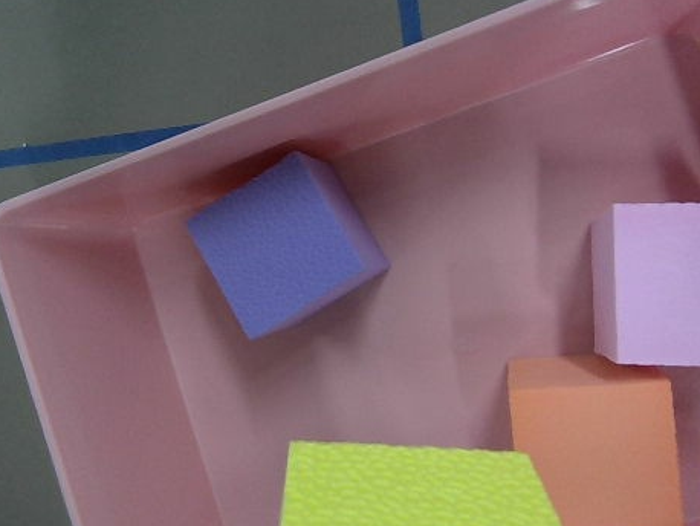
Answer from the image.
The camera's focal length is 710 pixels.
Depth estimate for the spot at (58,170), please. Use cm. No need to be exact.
About 40 cm.
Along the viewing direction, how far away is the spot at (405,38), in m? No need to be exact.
0.35 m, roughly.
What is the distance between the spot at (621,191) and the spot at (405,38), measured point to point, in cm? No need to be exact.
It's about 13 cm.
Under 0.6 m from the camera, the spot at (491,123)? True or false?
true
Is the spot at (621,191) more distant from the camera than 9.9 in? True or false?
true
